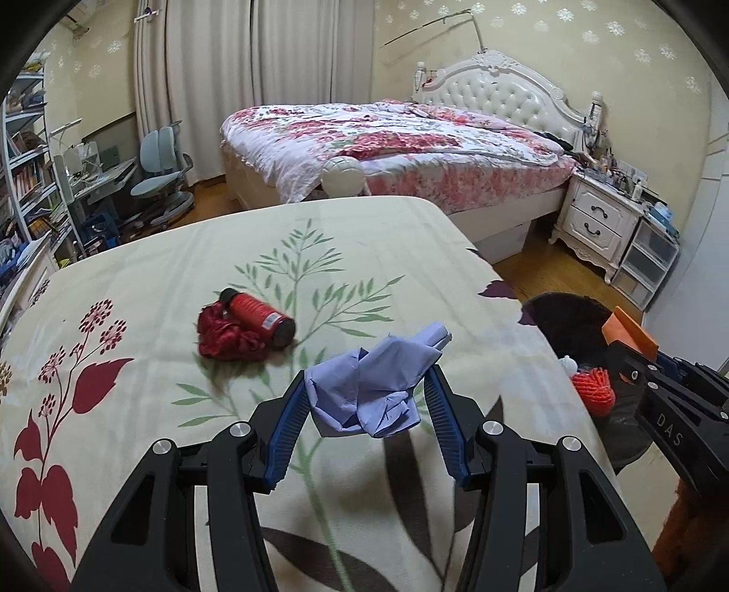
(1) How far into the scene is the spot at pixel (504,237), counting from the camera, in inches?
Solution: Maybe 49 inches.
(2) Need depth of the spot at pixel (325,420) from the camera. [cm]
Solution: The depth is 10 centimetres.
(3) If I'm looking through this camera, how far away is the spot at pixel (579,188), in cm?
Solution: Estimated at 124 centimetres.
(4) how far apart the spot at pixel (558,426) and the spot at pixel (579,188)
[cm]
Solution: 181 centimetres
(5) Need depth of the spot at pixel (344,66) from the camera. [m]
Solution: 2.18 metres or so.
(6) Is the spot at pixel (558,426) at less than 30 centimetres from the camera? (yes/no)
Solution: yes
